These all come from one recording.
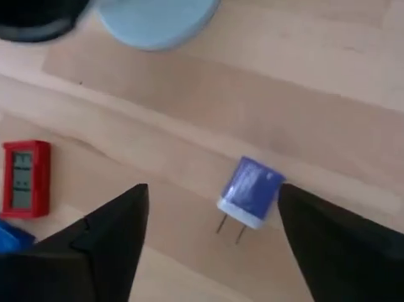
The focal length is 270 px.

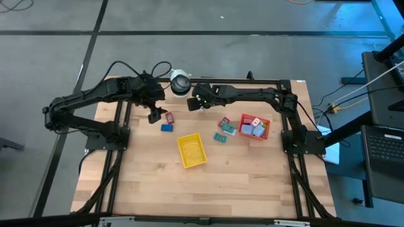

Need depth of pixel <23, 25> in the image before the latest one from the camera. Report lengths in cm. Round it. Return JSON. {"estimate_cm": 11}
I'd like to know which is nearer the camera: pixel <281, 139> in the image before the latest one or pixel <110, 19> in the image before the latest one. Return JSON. {"estimate": "pixel <281, 139> in the image before the latest one"}
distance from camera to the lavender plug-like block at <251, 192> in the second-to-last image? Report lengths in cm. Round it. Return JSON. {"estimate_cm": 16}
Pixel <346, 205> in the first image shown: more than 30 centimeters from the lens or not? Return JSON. {"estimate": false}
